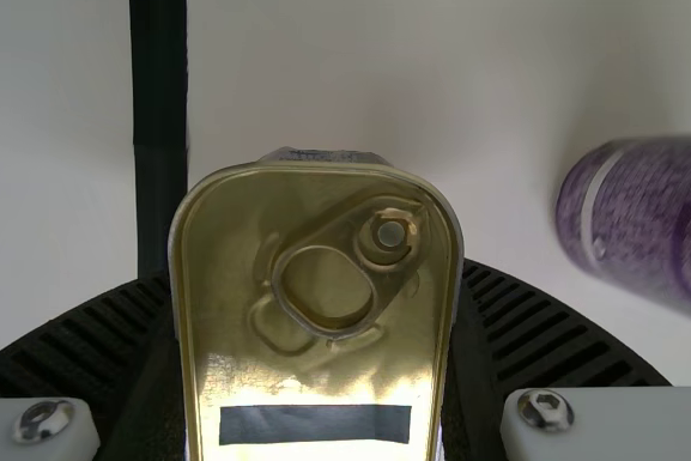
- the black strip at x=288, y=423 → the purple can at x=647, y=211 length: 11.7 centimetres.
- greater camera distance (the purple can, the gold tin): The purple can.
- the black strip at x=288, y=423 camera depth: 9.2 centimetres.
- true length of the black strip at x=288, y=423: 3.7 centimetres.
